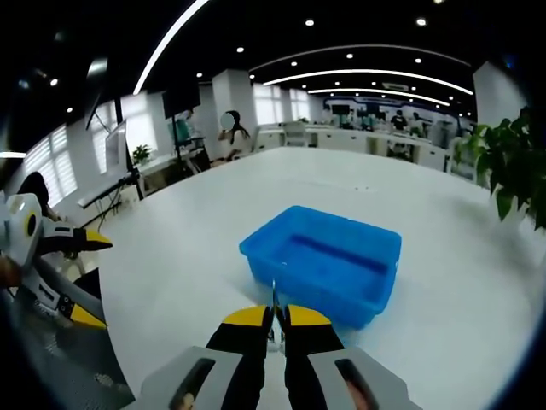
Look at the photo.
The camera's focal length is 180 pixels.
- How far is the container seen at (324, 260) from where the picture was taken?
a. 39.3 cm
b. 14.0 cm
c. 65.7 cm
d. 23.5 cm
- d.
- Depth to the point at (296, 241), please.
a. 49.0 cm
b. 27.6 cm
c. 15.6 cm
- b.
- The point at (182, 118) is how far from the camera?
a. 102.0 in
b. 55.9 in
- b.
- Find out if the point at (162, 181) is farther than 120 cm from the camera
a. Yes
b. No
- a.
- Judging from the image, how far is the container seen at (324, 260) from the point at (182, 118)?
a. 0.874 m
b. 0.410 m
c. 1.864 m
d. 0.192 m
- c.
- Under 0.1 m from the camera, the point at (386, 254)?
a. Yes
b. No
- b.
